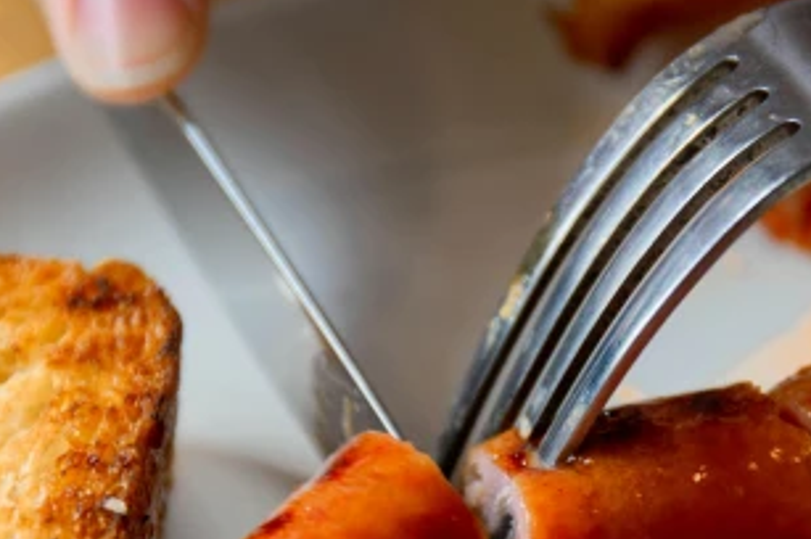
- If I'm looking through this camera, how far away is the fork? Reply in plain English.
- Along the camera's viewing axis, the fork is 25.7cm out.
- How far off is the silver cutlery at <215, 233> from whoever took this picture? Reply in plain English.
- Looking through the camera, the silver cutlery at <215, 233> is about 30.0cm away.
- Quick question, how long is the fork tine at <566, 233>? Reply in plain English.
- The physical length of the fork tine at <566, 233> comes to roughly 4.8cm.
